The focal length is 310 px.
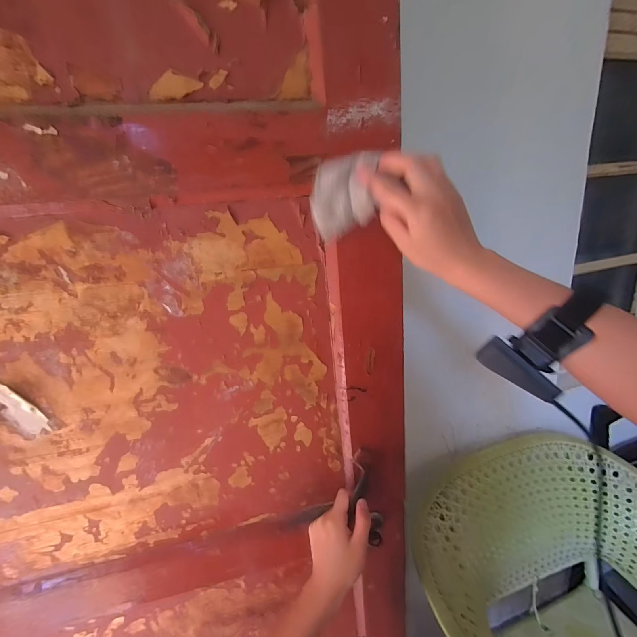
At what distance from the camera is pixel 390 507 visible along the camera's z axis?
18.53 inches

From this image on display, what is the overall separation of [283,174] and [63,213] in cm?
20.7

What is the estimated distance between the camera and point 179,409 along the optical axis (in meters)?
0.369

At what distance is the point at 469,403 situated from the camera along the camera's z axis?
0.797 meters

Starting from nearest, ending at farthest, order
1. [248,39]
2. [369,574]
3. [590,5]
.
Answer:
[248,39]
[369,574]
[590,5]

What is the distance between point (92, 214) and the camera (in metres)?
0.289

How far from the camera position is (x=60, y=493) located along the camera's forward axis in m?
0.364

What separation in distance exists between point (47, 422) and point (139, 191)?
0.270 metres

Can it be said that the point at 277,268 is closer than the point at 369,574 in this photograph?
Yes

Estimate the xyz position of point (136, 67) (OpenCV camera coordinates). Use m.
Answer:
(-0.158, -0.218, 0.269)

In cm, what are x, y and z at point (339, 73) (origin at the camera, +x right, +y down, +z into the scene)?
(2.0, -23.2, 29.3)

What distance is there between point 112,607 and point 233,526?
19.5 centimetres

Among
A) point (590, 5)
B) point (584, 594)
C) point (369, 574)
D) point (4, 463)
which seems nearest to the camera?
point (4, 463)

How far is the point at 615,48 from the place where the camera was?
2.607 ft

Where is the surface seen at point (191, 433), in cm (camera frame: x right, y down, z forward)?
(-15.6, 14.1, 37.9)

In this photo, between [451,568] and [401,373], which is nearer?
[401,373]

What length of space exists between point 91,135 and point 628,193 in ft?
4.483

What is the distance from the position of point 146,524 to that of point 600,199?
4.524ft

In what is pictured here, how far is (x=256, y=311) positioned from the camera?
352mm

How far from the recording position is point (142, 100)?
10.90 inches

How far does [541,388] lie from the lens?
0.275 m

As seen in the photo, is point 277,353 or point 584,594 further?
point 584,594

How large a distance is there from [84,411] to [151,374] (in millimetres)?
84
